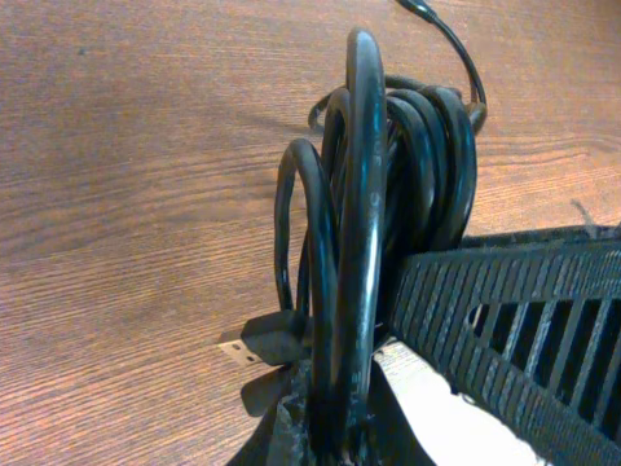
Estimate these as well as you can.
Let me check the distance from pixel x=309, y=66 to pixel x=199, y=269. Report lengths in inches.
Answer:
around 6.7 in
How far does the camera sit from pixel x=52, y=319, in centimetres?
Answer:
around 19.8 cm
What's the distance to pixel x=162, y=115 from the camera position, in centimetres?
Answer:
around 25.0 cm
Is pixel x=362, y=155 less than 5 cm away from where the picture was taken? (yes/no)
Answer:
no
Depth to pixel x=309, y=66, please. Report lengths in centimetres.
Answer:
around 30.6 cm
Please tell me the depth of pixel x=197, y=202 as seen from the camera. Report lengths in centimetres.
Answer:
around 24.1 cm
